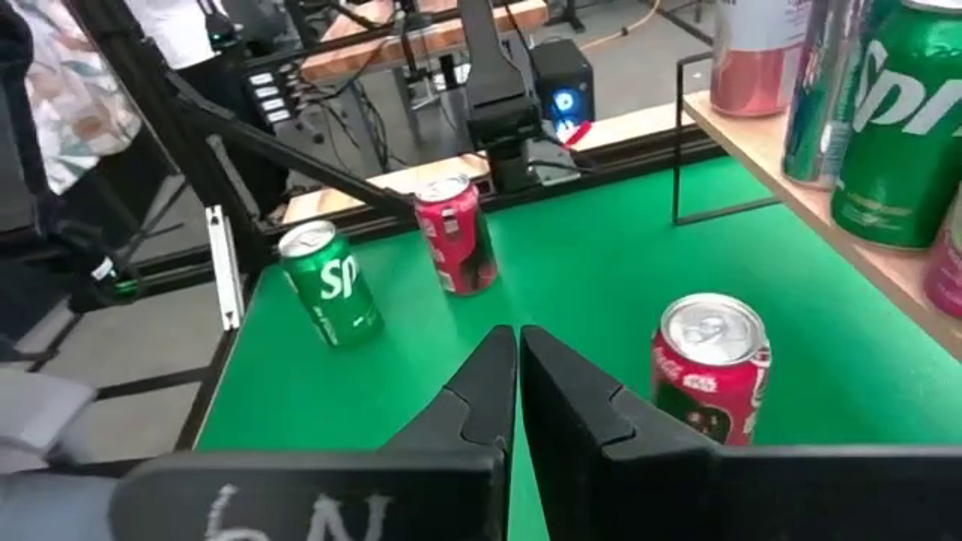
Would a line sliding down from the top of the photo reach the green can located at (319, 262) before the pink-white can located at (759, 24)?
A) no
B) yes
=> A) no
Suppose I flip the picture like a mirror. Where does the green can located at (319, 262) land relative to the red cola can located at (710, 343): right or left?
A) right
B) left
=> A) right
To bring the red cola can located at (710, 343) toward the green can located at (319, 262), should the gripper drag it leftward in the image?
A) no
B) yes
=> B) yes
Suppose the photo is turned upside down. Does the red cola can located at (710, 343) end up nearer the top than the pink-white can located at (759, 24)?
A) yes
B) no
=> A) yes
